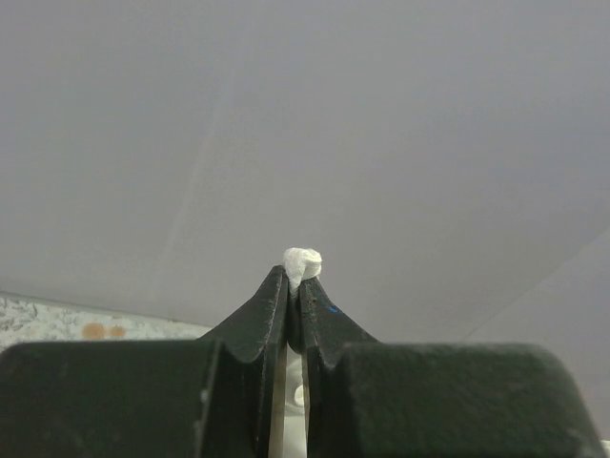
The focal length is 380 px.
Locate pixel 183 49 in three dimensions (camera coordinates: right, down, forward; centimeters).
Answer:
(-14.2, -22.8, 46.2)

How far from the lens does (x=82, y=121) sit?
503 mm

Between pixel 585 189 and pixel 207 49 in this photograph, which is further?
pixel 585 189

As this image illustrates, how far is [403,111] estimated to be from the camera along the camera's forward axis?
21.99 inches

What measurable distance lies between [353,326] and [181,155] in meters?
0.524

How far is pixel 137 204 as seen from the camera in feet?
1.982

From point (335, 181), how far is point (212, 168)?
0.202 metres

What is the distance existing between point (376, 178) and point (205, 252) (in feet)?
1.095

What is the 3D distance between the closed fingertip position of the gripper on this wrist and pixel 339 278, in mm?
651

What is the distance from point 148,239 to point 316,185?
12.17 inches

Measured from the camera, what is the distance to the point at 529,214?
28.93 inches

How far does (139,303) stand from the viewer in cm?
75.4

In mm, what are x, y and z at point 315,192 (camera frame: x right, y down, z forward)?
(31, -68, 637)

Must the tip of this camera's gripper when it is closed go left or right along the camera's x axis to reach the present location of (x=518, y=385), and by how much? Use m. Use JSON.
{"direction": "right", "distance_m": 0.020}

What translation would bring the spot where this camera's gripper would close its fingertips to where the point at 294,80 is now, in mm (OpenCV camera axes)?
(-2, -225, 359)

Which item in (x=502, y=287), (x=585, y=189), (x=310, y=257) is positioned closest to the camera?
(x=310, y=257)

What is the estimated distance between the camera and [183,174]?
1.903 feet

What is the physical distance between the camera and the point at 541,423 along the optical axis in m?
0.030

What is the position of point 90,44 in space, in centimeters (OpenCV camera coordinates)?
(-24.9, -22.6, 44.4)

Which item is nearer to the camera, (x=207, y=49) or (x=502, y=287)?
(x=207, y=49)

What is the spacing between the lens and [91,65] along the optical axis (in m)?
0.459

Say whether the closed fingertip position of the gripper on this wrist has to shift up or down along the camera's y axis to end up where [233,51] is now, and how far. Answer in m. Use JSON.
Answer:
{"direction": "up", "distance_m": 0.248}

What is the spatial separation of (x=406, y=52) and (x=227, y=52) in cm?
23.9

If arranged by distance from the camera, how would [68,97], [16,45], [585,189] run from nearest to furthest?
1. [16,45]
2. [68,97]
3. [585,189]

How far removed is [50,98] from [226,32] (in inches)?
9.64

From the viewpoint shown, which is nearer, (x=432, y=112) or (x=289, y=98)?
(x=289, y=98)

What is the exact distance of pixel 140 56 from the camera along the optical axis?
46.1 centimetres
